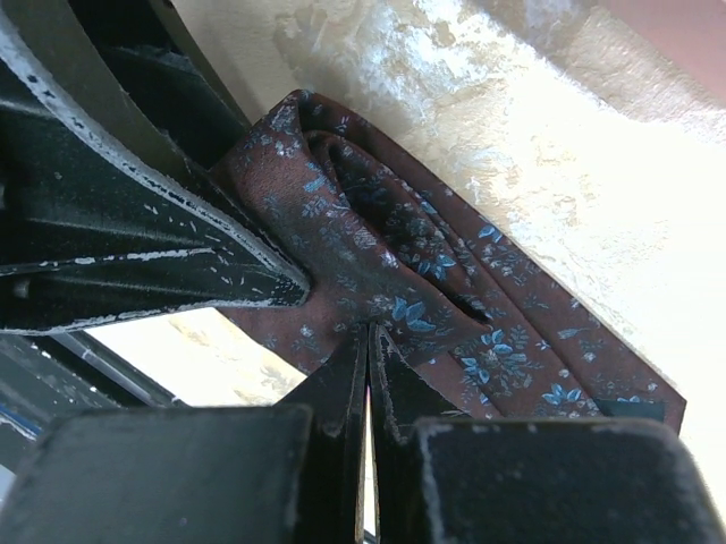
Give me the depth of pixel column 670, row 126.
Around 14 cm.
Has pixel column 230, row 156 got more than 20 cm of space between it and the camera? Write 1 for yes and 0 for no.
0
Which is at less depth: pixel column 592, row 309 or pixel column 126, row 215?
Pixel column 126, row 215.
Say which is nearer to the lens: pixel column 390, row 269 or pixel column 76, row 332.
Pixel column 390, row 269.
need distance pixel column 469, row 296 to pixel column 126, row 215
Around 11 cm.
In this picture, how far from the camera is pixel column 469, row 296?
Around 16 cm.
